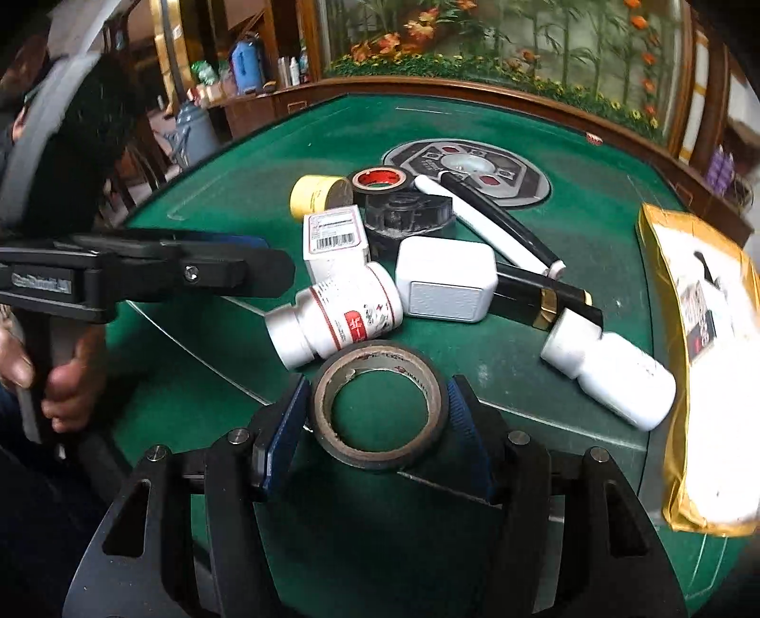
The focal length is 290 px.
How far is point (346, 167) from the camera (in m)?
0.30
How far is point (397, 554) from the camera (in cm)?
8.9
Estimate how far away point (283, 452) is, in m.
0.08
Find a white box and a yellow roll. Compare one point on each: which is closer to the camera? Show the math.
White box: at (336, 243), depth ~ 15.4 cm
Yellow roll: at (315, 194), depth ~ 19.2 cm
Compare the depths: 15.4 < 19.2
Answer: white box
